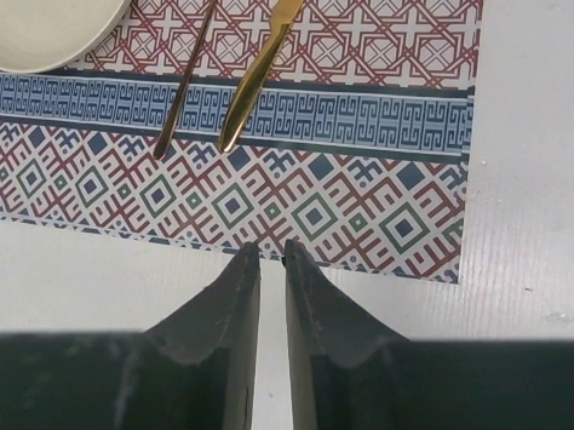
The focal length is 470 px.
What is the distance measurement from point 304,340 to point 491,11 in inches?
12.30

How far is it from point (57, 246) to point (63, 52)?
0.162 m

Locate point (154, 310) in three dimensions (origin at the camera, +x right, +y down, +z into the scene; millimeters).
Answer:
(-103, 74, 365)

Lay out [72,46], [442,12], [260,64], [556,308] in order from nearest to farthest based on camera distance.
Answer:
[556,308]
[442,12]
[260,64]
[72,46]

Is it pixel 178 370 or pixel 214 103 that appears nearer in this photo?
pixel 178 370

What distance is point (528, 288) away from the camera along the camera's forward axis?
0.302 m

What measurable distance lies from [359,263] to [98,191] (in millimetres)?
216

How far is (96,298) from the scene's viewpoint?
377mm

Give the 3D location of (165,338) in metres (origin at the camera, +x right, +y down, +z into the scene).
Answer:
(-0.020, 0.020, 0.077)

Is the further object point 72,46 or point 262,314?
point 72,46

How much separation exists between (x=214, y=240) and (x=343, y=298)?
0.873ft

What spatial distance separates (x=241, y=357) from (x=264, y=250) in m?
0.257

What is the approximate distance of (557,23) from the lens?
0.995ft

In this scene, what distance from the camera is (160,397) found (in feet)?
0.136

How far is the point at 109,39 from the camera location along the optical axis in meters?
0.383

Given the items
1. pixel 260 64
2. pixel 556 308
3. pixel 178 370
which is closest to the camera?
pixel 178 370

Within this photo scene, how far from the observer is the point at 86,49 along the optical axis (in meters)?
0.361

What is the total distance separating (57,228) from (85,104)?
10.6 centimetres

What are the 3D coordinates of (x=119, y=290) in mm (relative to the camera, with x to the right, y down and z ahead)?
(-133, 59, 373)

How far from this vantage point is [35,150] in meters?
0.397

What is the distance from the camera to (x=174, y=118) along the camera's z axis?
14.42 inches

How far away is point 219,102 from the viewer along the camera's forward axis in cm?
35.9

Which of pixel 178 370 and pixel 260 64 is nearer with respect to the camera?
pixel 178 370
